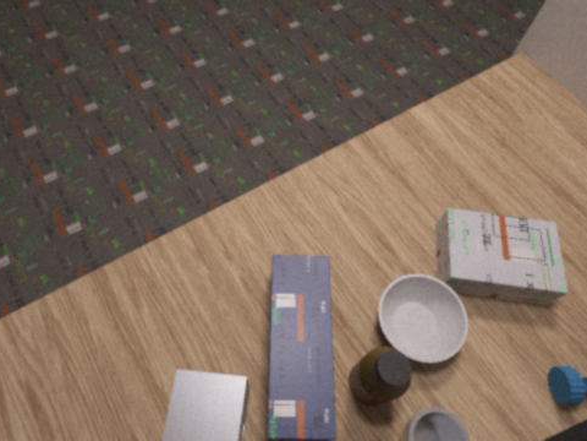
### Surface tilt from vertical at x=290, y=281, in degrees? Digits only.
90

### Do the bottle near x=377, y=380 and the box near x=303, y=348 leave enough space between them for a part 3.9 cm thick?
No

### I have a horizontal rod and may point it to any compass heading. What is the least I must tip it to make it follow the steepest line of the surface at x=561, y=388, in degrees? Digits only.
90

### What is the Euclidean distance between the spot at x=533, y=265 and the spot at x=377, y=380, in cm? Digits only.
24.4

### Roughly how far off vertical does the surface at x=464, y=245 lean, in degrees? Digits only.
90

